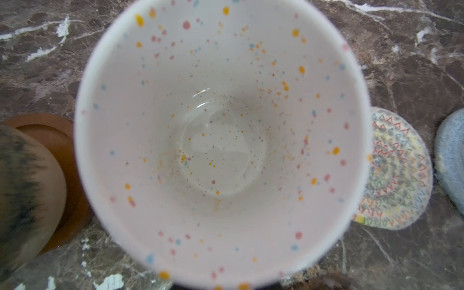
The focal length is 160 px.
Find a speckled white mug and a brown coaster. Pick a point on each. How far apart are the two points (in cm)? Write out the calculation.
Speckled white mug: pixel (223, 124), depth ≈ 13.6 cm
Brown coaster: pixel (49, 128), depth ≈ 13.7 cm
Offset across the image ≈ 14.6 cm
Depth offset = 13.7 − 13.6 = 0.1 cm
Total distance = √(offset across the image² + depth offset²) = √(14.6² + 0.1²) = 14.6 cm
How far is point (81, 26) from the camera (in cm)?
16.6
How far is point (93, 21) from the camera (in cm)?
16.7
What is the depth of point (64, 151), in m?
0.133
